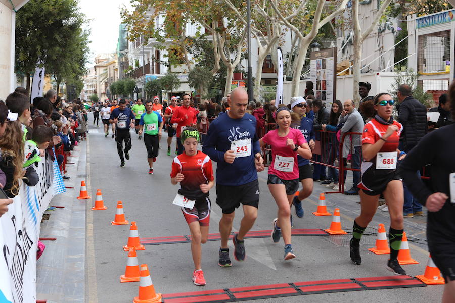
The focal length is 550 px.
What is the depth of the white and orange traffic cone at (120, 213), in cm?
832.8
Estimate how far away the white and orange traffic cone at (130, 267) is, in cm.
561.7
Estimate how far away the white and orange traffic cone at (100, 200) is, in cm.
954.7
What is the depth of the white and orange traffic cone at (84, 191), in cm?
1071.1
